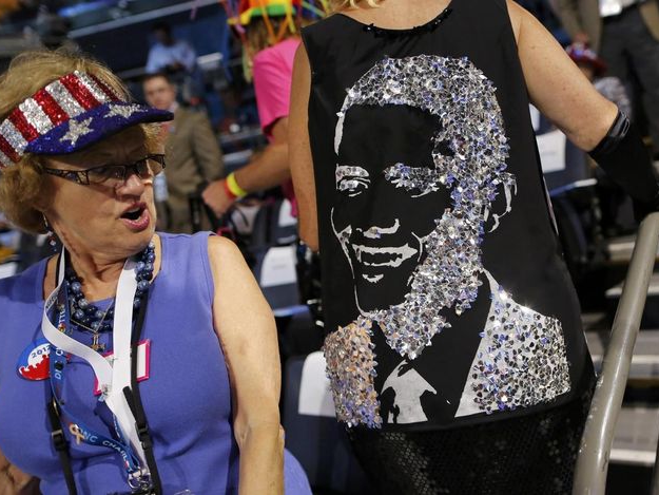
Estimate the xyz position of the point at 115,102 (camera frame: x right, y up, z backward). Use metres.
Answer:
(-0.37, 0.25, -1.45)

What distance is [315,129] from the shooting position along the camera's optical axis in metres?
1.46

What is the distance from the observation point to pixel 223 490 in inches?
58.0

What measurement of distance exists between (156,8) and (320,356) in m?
9.44

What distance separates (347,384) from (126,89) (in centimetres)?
68

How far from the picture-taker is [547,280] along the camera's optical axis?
4.47 ft

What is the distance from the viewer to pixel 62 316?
148cm

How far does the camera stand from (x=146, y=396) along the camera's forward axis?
139 centimetres

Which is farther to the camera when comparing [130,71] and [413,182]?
[130,71]

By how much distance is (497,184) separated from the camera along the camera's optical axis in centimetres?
135

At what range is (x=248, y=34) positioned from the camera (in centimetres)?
246

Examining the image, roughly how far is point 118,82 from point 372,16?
0.49 metres

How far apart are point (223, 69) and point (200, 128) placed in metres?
2.65

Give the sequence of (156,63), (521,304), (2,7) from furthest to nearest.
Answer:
(2,7), (156,63), (521,304)

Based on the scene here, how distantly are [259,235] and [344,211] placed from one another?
345 centimetres

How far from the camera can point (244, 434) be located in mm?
1430

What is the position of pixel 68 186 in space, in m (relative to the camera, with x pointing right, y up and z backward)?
(-0.44, 0.10, -1.42)

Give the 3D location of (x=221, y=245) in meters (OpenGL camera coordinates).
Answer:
(-0.20, 0.00, -1.52)

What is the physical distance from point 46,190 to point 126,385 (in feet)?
1.20

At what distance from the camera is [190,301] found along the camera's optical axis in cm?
146

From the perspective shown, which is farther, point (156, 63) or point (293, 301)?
point (156, 63)

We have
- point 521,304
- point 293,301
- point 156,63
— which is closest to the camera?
point 521,304

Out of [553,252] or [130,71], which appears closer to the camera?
[553,252]
